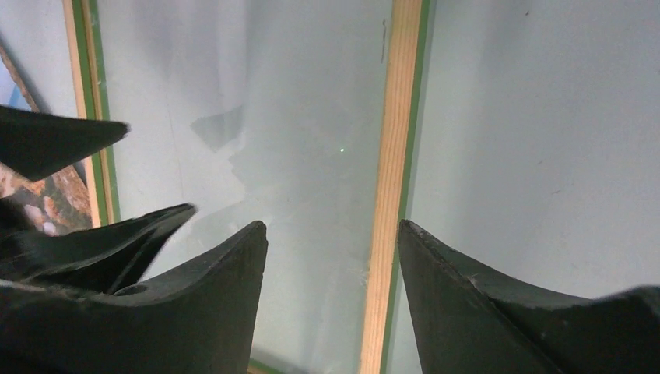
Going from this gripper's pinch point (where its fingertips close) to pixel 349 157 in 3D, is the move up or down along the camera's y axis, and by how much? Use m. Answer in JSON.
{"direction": "up", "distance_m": 0.038}

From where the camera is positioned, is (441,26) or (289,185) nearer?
(441,26)

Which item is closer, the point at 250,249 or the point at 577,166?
the point at 250,249

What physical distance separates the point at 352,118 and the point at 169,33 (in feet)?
0.607

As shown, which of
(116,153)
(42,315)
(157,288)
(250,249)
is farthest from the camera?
(116,153)

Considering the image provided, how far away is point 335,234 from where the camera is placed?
9.87 inches

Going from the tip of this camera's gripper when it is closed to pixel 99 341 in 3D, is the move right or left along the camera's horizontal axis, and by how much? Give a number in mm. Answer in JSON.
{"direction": "left", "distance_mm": 33}

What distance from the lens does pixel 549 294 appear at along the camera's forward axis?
0.070 metres

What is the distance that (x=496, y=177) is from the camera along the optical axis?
0.194 m

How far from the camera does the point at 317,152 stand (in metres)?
0.244

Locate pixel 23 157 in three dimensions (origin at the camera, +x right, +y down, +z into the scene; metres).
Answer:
(-0.209, -0.021, 0.224)

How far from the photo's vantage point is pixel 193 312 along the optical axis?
0.233 ft

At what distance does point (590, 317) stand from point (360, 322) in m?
0.231

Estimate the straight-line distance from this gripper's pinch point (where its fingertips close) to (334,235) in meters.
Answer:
0.104

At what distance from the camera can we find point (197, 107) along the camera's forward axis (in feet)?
0.940

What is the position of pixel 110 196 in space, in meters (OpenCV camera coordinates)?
(-0.240, 0.009, 0.358)

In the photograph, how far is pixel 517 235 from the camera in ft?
0.640

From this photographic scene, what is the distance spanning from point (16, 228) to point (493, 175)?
27.9 centimetres

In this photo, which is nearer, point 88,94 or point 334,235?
point 334,235

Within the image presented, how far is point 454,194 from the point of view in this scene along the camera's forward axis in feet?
0.678

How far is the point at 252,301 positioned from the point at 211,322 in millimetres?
41

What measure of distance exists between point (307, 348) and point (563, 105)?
256mm

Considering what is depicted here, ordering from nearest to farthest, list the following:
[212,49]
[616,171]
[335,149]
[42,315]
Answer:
1. [42,315]
2. [616,171]
3. [335,149]
4. [212,49]

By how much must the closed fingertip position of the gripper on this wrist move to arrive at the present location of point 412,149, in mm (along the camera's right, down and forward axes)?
(51, -41, 63)

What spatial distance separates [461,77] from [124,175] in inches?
13.29

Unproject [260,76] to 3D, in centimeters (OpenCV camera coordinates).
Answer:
(-5.5, -8.4, 25.2)

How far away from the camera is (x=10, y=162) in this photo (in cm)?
22.1
